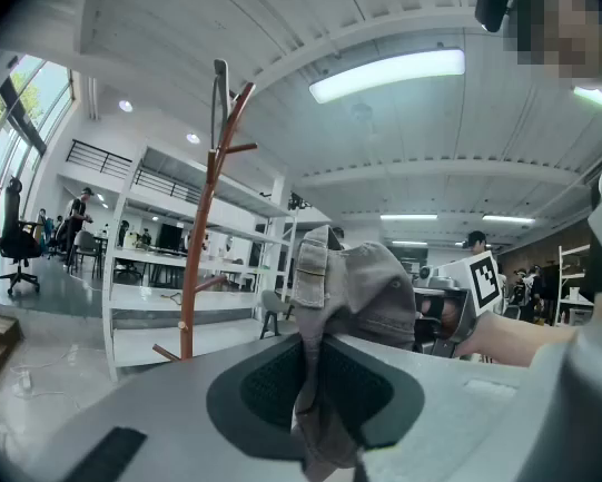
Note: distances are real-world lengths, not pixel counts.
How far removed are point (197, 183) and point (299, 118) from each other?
4.760 ft

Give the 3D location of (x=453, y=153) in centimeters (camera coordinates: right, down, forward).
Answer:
(206.9, -124.9, 165.5)

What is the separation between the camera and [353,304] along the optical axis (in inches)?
4.06

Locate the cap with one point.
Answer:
(346,295)

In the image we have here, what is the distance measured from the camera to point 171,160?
3.986 feet

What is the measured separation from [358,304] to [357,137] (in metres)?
2.50

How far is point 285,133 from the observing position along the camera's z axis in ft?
7.13

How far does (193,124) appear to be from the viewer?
1714 millimetres

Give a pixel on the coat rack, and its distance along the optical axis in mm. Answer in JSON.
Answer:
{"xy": [204, 213], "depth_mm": 413}

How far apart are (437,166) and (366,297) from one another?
289.3 cm

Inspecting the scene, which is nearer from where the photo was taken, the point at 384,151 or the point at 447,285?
the point at 447,285

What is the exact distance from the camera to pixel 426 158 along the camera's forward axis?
196.4cm

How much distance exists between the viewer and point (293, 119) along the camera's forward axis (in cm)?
191.0

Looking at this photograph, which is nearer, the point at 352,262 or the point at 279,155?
the point at 352,262

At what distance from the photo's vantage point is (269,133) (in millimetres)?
2205

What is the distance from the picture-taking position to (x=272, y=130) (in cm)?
215.8

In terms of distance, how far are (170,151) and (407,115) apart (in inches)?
93.00

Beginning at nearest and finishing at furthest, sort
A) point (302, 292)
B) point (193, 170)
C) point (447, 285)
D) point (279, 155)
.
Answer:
1. point (302, 292)
2. point (447, 285)
3. point (193, 170)
4. point (279, 155)

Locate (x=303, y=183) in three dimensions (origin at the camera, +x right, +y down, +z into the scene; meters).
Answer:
(0.037, -1.163, 3.285)
